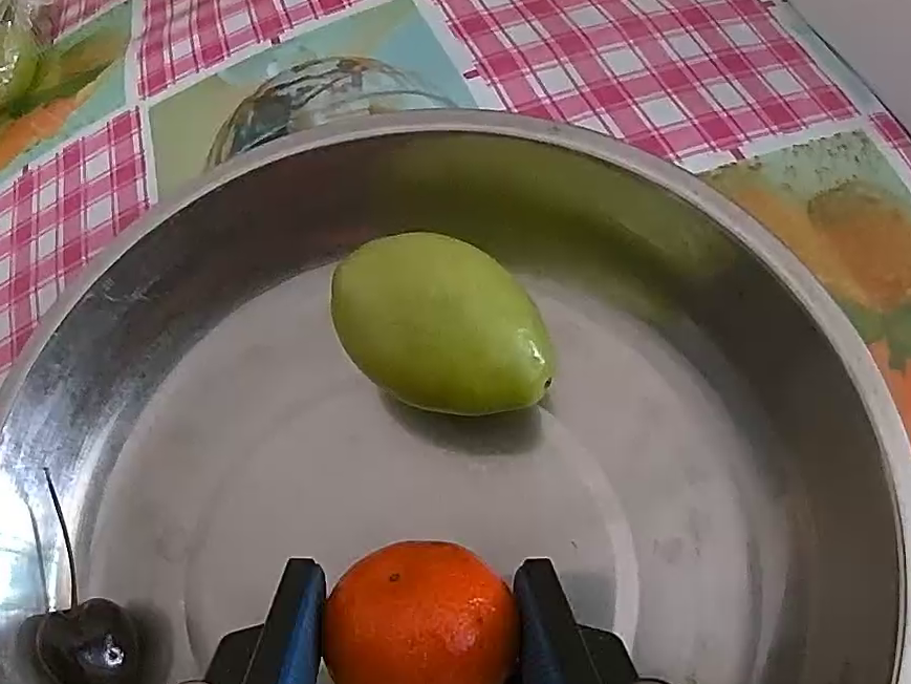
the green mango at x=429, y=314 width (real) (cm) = 4.7
